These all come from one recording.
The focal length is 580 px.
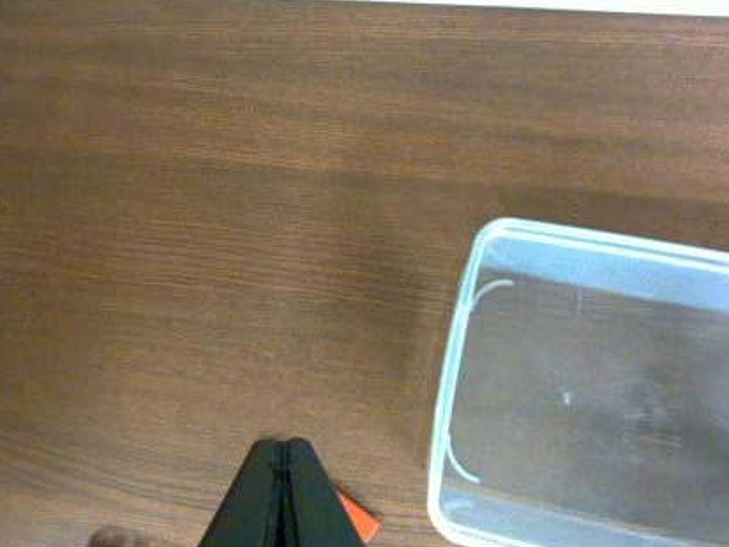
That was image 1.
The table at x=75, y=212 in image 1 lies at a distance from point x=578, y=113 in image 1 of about 411 mm.
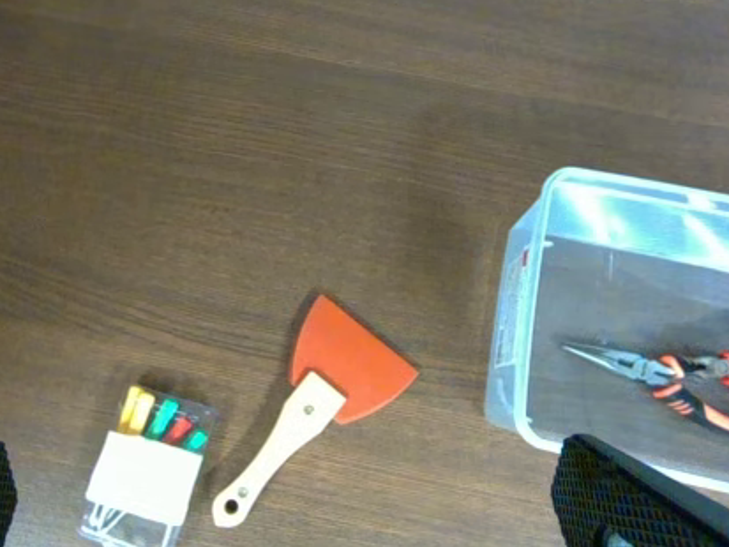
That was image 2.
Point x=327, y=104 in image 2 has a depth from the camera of 503 mm.
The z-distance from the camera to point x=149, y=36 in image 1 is 473 mm.
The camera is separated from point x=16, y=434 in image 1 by 419 mm.
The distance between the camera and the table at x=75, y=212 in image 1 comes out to 448 mm.
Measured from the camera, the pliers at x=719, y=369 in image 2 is 479 mm away.
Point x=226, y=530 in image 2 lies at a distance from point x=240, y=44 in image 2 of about 409 mm.
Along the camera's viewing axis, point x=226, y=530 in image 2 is 414 mm out.
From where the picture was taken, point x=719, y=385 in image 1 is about 436 mm away.
